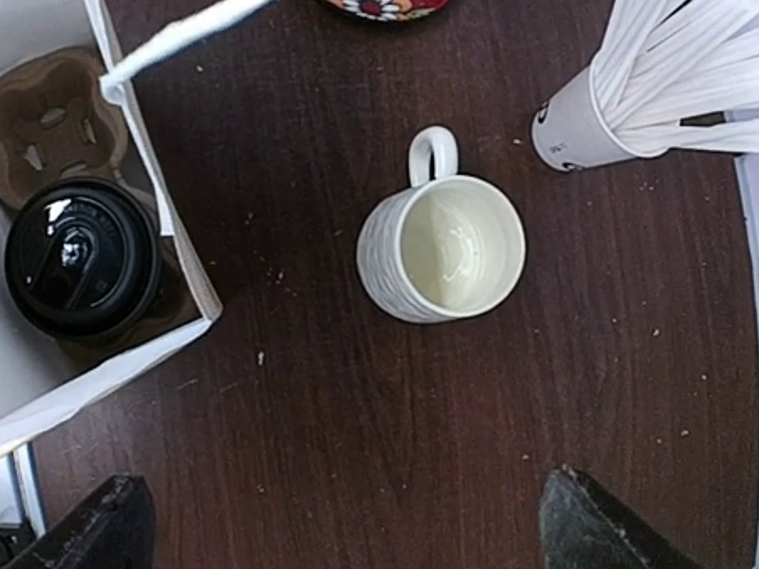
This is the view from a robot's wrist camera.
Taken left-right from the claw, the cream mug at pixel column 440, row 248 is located 7.5 centimeters right.
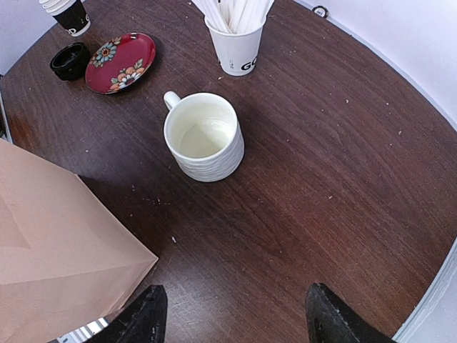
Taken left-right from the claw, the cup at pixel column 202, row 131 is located 4.5 centimeters left.
